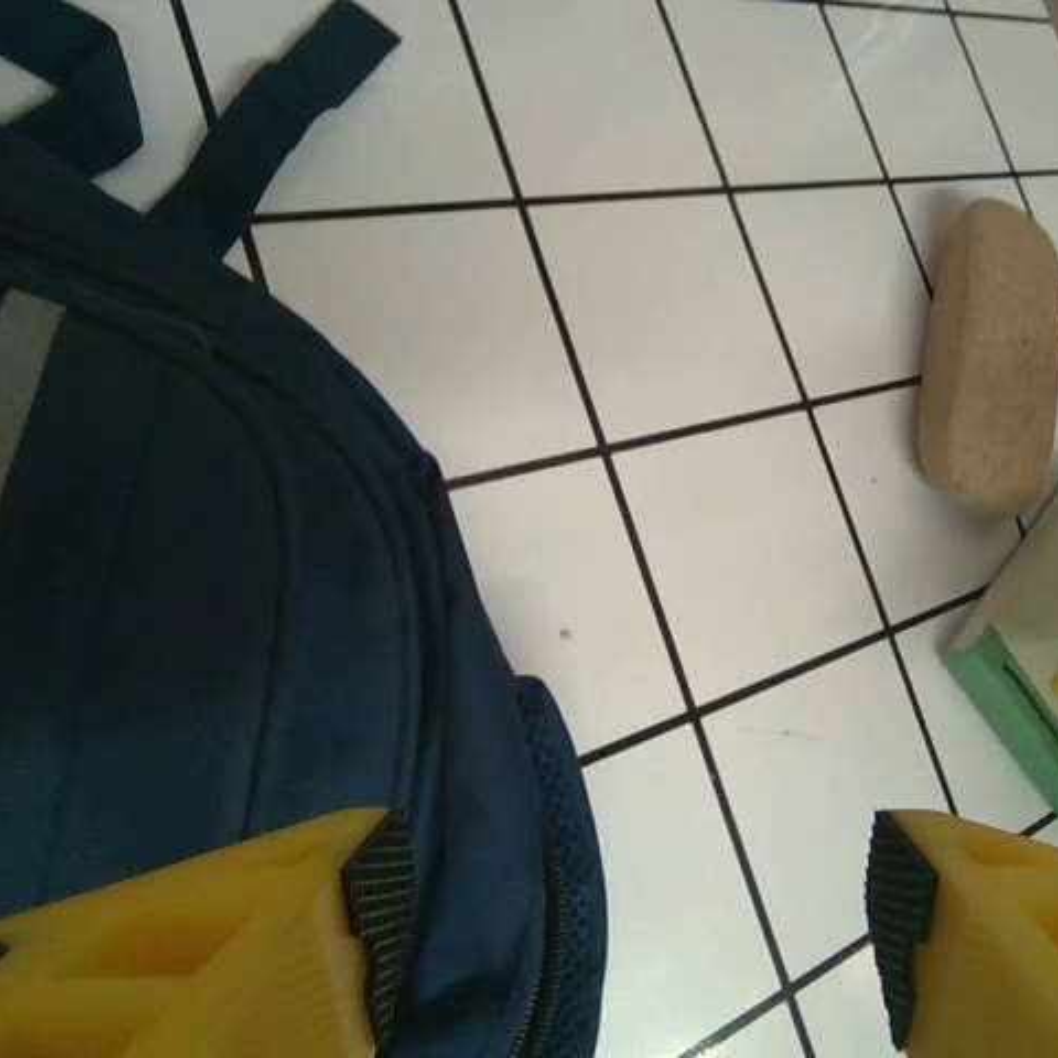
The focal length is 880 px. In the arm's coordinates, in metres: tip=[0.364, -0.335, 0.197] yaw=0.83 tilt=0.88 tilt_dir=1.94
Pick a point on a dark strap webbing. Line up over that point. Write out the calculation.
Dark strap webbing: pixel (212, 203)
Going straight down, the gripper lands at: (336, 820)
Gap right in the image ≈ -0.056 m
Gap up in the image ≈ 0.184 m
Image right, in the arm's axes = (cos(yaw), sin(yaw)) = (cos(0.83), sin(0.83)) = (0.675, 0.738)
Image up, in the arm's axes = (-sin(yaw), cos(yaw)) = (-0.738, 0.675)
Move = gap right * image right + gap up * image up = -0.056 * (0.675, 0.738) + 0.184 * (-0.738, 0.675) = (-0.174, 0.083) m
New position = tip + move = (0.364, -0.335) + (-0.174, 0.083) = (0.190, -0.252) m
Distance to move = sqrt((-0.174)^2 + 0.083^2) = 0.193 m
Lined up to begin with (within 0.02 m)? 0.193 >= 0.02, so no
